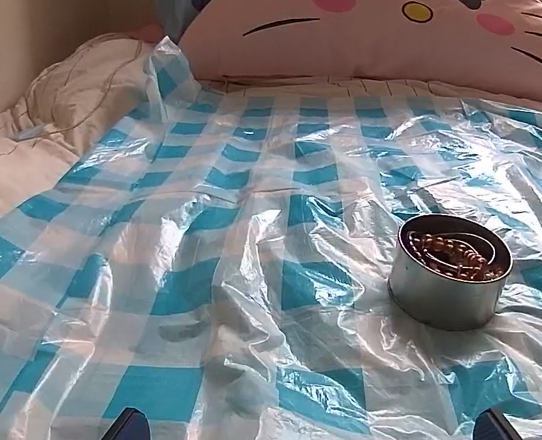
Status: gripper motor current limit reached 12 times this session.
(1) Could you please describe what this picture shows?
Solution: A round metal container holding a string of brown beads sits on a blue and white checked plastic sheet, with a large pink cat-face cushion behind it.
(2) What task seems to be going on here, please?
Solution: Possibly handling beads in a container
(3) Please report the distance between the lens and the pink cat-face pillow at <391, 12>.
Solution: It's about 34 inches away.
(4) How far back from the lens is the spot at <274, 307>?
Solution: The camera is 12 inches from the spot at <274, 307>.
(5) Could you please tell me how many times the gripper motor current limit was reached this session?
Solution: The gripper motor current limit was reached 12 times this session.
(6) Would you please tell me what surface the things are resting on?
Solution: They are on a shiny blue and white checked plastic sheet.
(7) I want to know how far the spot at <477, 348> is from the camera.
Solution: Looks like 10 inches.
